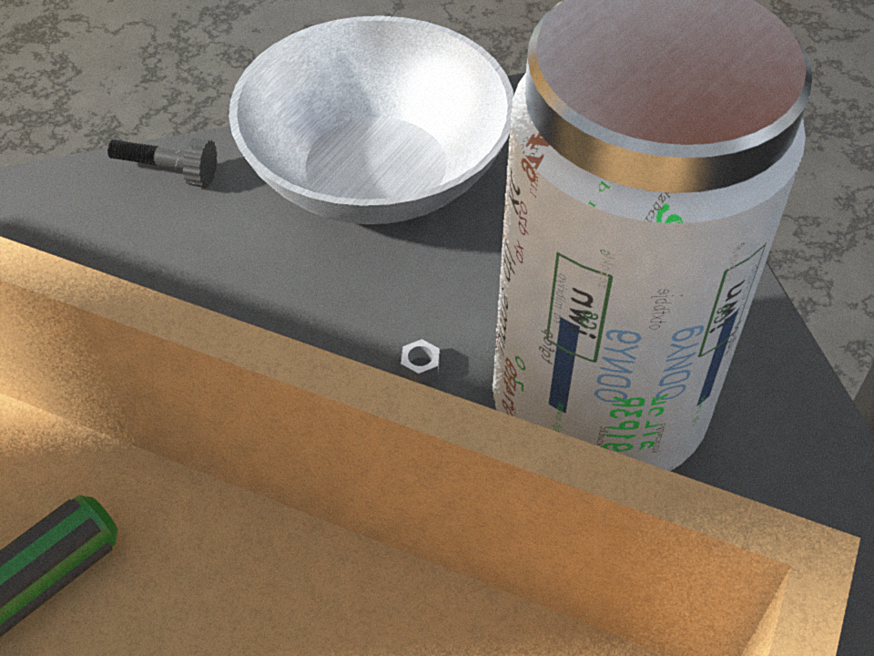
**Question:** Tell me if the nut at pixel (420, 352) is nearer to the camera than 18 cm. Write 1 for yes and 0 for no.
**Answer:** 0

**Question:** Compare the jar at pixel (642, 213) with the bolt at pixel (188, 160): which one is closer to the camera?
**Answer:** the jar

**Question:** distance camera the bowl at pixel (371, 117)
**Answer:** around 46.6 cm

**Question:** How far away from the viewer does the spot at (430, 35) sit?
**Answer:** around 45.4 cm

**Question:** What's the camera depth reading for the spot at (369, 485)?
**Answer:** around 31.9 cm

